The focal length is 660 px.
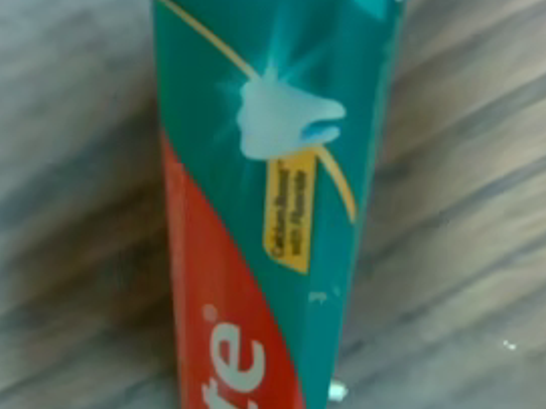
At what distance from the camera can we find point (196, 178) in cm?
6.9

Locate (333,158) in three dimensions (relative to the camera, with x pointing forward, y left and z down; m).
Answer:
(0.068, -0.006, -0.005)

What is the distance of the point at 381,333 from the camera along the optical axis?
11.2cm

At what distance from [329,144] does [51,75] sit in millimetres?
52

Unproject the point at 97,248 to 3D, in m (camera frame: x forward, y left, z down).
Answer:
(0.105, 0.029, 0.007)

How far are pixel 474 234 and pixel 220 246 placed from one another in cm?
5.6

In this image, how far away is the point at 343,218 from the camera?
0.072 meters

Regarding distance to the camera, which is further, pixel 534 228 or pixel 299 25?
pixel 534 228

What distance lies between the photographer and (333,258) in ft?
0.236

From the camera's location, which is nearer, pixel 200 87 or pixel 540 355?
pixel 200 87

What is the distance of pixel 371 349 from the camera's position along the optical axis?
0.112 m

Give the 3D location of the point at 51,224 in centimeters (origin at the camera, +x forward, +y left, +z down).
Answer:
(10.3, 3.6, 0.3)

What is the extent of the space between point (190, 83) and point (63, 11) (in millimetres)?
42

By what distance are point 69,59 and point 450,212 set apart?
0.065 m

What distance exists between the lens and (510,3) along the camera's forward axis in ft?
0.341

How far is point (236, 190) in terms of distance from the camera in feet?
0.222

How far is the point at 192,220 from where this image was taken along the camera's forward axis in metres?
0.071

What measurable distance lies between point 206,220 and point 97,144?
0.130 feet

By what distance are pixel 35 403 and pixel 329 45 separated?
81 millimetres

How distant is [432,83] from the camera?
10.5 cm

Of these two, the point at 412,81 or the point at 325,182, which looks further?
the point at 412,81
